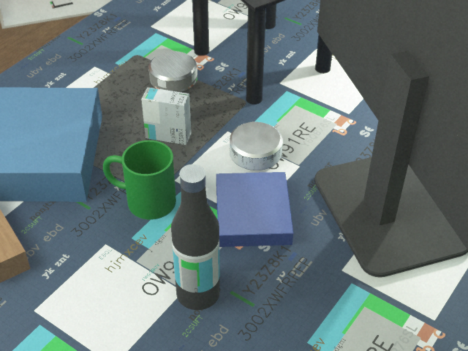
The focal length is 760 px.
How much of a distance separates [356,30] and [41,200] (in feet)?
1.757

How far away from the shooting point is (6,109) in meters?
1.212

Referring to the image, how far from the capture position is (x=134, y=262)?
1.079 meters

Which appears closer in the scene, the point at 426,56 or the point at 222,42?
the point at 426,56

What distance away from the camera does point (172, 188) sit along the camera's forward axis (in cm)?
111.9

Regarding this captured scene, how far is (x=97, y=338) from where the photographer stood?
0.990m

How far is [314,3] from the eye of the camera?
5.082ft

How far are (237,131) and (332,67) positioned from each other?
0.916 feet

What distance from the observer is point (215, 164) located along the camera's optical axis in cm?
121.8

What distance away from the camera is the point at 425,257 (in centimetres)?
107.6

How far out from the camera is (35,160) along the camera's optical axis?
44.52 inches

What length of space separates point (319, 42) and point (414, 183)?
32.3cm

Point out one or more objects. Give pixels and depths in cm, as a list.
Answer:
- can (255,145): 119.9 cm
- monitor (404,131): 98.7 cm

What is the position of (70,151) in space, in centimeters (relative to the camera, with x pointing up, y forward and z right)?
(3.7, 114.6, -24.6)

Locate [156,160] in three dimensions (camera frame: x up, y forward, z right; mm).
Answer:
(23, 1143, -116)

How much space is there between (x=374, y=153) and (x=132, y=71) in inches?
20.39

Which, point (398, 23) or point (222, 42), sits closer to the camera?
point (398, 23)

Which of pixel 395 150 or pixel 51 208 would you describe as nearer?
pixel 395 150
